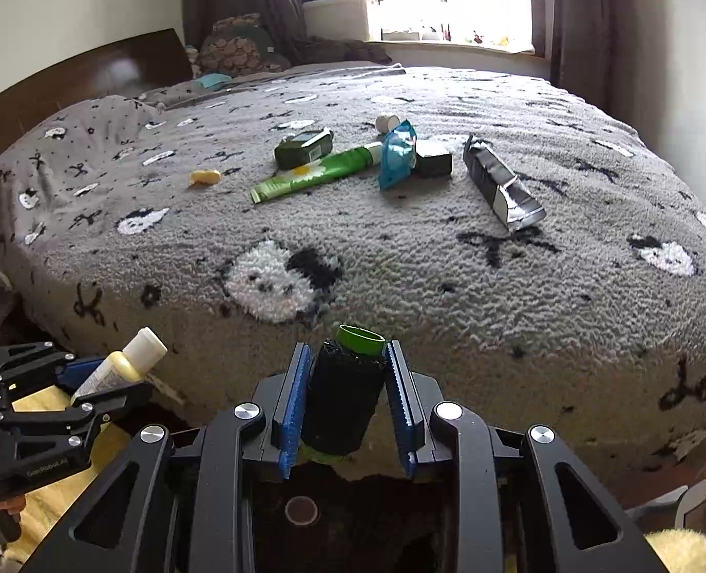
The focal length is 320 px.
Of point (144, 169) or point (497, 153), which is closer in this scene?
point (497, 153)

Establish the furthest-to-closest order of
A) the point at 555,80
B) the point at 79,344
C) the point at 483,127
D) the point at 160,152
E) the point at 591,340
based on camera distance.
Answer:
the point at 555,80
the point at 160,152
the point at 483,127
the point at 79,344
the point at 591,340

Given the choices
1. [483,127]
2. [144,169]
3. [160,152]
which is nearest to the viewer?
[483,127]

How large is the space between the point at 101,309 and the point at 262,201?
22.4 cm

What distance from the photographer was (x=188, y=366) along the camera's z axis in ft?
0.800

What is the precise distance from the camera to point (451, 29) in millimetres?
1631

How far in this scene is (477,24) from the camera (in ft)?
5.237

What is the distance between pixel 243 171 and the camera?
39.5cm

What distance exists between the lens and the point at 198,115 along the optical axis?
801 mm

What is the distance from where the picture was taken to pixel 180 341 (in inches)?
9.44

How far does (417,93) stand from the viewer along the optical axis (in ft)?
2.121

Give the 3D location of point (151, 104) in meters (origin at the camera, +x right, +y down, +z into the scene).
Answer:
(-0.803, -0.721, 0.918)

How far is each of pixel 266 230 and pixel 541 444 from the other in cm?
26.4

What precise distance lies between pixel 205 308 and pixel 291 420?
0.188 m

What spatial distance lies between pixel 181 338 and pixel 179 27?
2.134 meters

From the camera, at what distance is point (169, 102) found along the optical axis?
1004mm

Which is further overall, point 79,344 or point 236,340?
point 79,344

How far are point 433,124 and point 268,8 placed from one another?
5.322ft

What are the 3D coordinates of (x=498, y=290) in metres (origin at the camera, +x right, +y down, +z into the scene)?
(0.100, 0.003, 0.201)

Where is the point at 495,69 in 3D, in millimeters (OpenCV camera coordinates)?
(793, -1172, 1297)

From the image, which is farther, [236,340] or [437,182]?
[437,182]

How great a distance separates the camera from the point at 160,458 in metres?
0.057

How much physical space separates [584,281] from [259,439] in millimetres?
234
